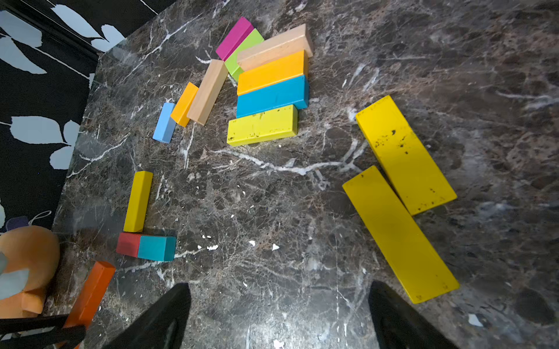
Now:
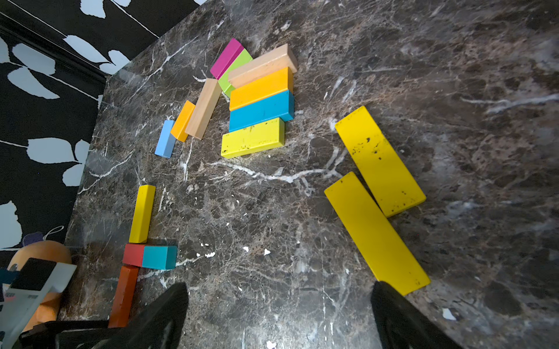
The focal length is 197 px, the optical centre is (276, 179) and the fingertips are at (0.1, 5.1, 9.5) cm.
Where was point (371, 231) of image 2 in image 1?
[395, 229]
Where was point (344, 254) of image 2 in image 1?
[361, 252]
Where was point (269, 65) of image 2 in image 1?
[284, 46]
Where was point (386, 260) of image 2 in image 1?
[411, 261]
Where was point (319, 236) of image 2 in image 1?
[334, 232]
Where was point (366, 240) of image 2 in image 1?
[390, 239]
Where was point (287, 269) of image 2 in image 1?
[297, 266]
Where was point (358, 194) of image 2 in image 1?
[380, 190]
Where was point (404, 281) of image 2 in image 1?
[430, 284]
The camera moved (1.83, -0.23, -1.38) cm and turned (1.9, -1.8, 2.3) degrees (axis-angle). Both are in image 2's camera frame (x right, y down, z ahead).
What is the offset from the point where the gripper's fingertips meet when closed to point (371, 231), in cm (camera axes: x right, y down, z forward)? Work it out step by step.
Match in image 1: (395, 229)
Lens distortion: small
Without the rotation = (395, 229) rotated by (-1.9, 1.8, -2.3) degrees = (407, 232)
Parallax in x = 407 - 371 = 36 px
Pixels from centre = 407 - 276 = 131 px
Depth = (focal length × move right - pixels from centre × move ahead) / parallax = (197 × 1.83 - 131 × (-1.38)) / 36 = (360.51 - (-180.78)) / 36 = 541.29 / 36 = 15.0 cm
Right of the camera ≈ 7.3 cm
Down from the camera ≈ 3.7 cm
From the fingertips = (right, down, depth) - fingertips = (7.3, 3.7, 15.0) - (0.1, 5.1, 9.5) = (7.2, -1.4, 5.5) cm
Between the fingers? no
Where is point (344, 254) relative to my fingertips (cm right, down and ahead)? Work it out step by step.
Match in image 1: (361, 252)
Lens distortion: small
Without the rotation = (361, 252) rotated by (-1.9, 1.8, -2.3) degrees = (373, 257)
Parallax in x = 373 - 344 = 29 px
Pixels from centre = 373 - 276 = 97 px
Depth = (focal length × move right - pixels from centre × move ahead) / parallax = (197 × 1.83 - 97 × (-1.38)) / 29 = (360.51 - (-133.86)) / 29 = 494.37 / 29 = 17.0 cm
Right of the camera ≈ 6.0 cm
Down from the camera ≈ 6.1 cm
From the fingertips = (right, down, depth) - fingertips = (6.0, 6.1, 17.0) - (0.1, 5.1, 9.5) = (5.9, 1.0, 7.5) cm
Between the fingers? no
